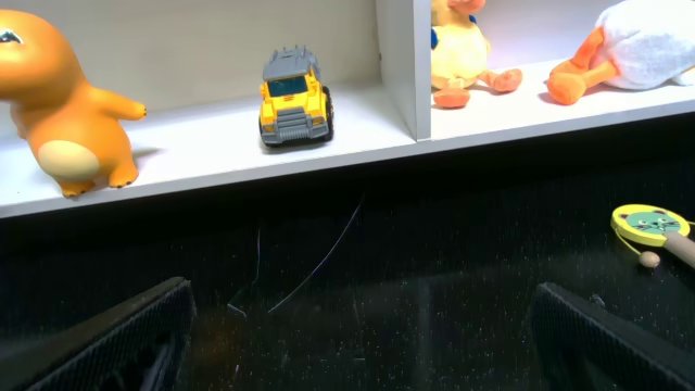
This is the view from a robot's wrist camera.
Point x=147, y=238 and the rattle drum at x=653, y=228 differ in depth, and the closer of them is the rattle drum at x=653, y=228.
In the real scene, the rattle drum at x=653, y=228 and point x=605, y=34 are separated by 17cm, point to point.
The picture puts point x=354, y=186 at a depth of 43cm.
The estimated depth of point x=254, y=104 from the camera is 43cm.
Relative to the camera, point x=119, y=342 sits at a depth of 7cm.
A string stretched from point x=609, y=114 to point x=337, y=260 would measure 26cm.
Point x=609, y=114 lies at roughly 29cm from the camera.
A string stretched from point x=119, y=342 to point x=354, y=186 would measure 37cm.
